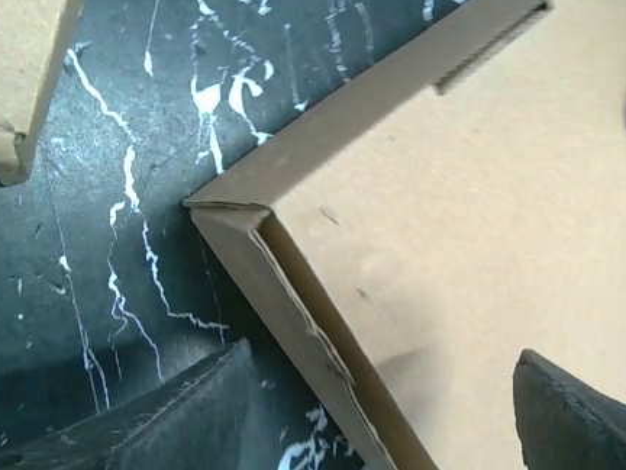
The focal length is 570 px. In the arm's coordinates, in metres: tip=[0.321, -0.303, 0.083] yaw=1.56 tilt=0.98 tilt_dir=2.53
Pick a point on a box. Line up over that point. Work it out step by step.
Box: pixel (465, 212)
Where the gripper would land: (364, 357)
Error right in the picture ≈ 0.035 m
Error up in the picture ≈ 0.039 m
Picture right, in the arm's axes = (cos(yaw), sin(yaw)) = (cos(1.56), sin(1.56)) = (0.011, 1.000)
Picture up, in the arm's axes = (-sin(yaw), cos(yaw)) = (-1.000, 0.011)
Move = error right * picture right + error up * picture up = 0.035 * (0.011, 1.000) + 0.039 * (-1.000, 0.011) = (-0.039, 0.035) m
New position = tip + move = (0.321, -0.303) + (-0.039, 0.035) = (0.282, -0.268) m
Length of the move = sqrt((-0.039)^2 + 0.035^2) = 0.052 m
Lined up before the move (within 0.02 m)? 0.052 >= 0.02, so no
